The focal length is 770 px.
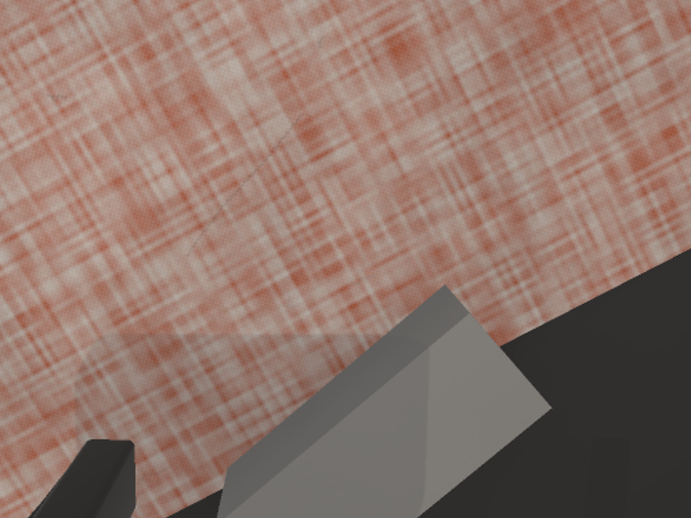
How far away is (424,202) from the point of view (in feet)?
0.502

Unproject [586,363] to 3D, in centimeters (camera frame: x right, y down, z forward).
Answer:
(5.0, 2.2, 16.2)

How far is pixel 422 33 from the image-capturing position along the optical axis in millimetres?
147

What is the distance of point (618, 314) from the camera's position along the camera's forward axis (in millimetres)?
161

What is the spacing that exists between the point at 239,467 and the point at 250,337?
0.026m

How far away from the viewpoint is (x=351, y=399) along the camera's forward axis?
141mm

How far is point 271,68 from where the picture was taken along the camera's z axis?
0.146 meters

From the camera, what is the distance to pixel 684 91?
15.2 cm

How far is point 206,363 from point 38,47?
0.070m

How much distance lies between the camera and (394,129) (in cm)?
15.0

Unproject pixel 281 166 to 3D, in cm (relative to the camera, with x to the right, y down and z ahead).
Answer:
(-1.3, -1.8, 15.0)

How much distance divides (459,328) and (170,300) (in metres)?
0.059

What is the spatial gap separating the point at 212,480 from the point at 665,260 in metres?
0.104

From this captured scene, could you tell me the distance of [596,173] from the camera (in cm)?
15.4
